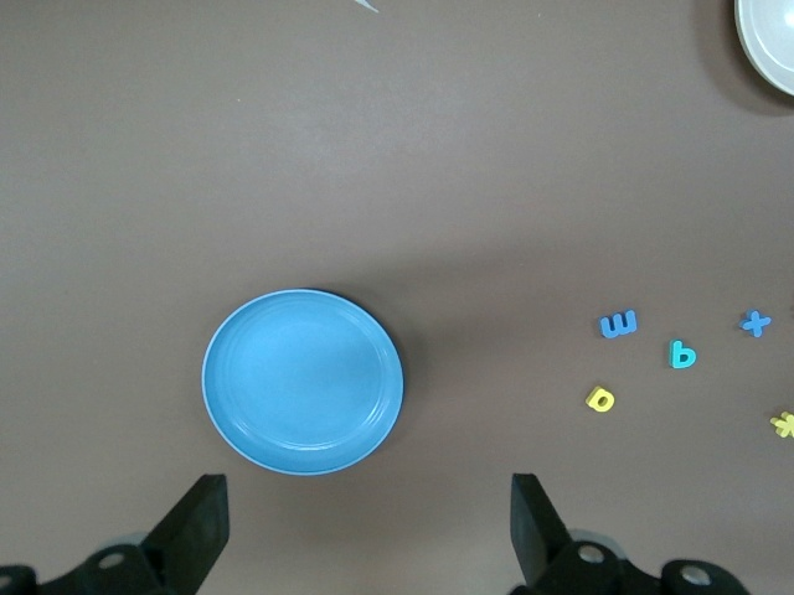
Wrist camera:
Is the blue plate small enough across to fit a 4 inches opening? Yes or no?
no
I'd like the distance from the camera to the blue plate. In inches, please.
19.5 inches
